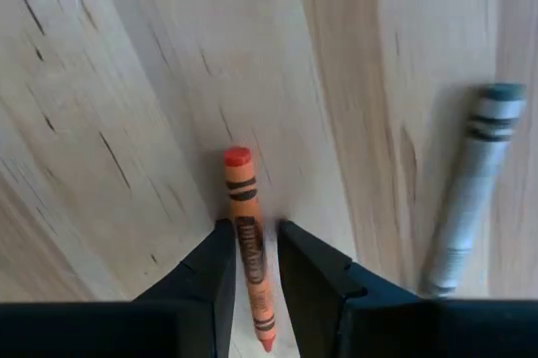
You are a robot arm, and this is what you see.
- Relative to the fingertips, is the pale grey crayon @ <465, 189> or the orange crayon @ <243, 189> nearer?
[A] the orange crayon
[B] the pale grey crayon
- [A]
